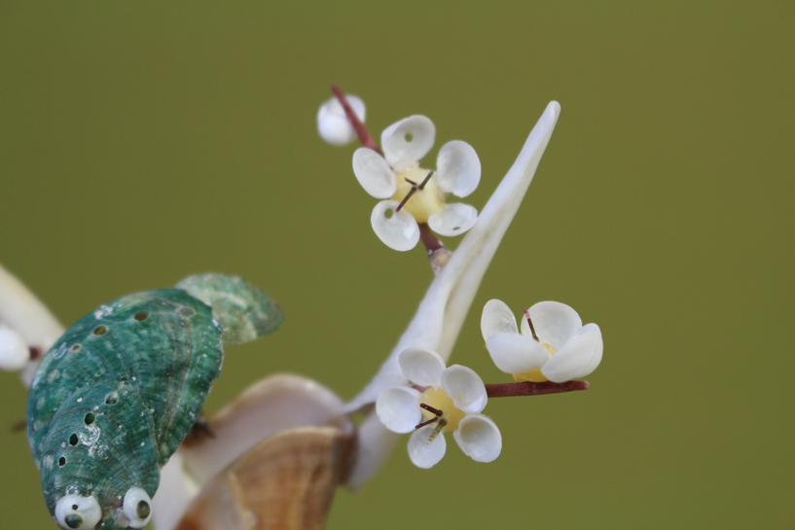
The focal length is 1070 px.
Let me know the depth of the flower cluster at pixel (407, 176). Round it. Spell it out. twenty centimetres
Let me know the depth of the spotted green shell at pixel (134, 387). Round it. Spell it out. eighteen centimetres
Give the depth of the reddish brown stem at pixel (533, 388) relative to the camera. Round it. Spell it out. eighteen centimetres
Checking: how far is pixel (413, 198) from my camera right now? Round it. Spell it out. nineteen centimetres
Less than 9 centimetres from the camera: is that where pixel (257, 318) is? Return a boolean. false
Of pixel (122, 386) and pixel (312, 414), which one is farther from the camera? pixel (312, 414)
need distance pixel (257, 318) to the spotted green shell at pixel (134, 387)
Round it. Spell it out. four centimetres
